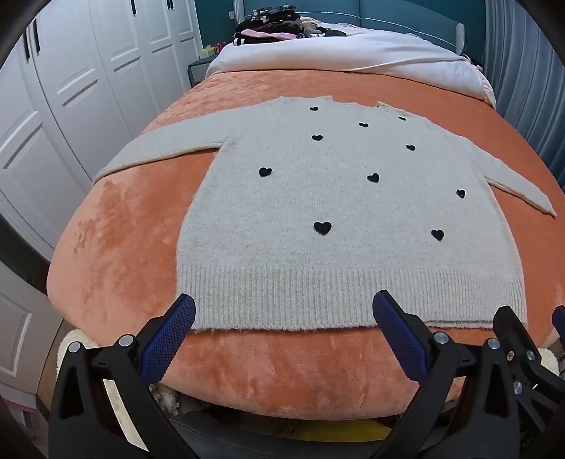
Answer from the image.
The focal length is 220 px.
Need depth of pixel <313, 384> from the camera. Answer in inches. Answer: Approx. 6.0 in.
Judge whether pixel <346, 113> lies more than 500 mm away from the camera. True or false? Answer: False.
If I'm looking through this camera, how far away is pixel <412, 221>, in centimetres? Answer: Approx. 22.5 cm.
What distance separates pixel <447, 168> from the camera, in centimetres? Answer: Approx. 28.9 cm.
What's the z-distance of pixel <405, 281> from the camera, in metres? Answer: Approx. 0.184 m.
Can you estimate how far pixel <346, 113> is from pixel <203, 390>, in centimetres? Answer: Approx. 51.9 cm.
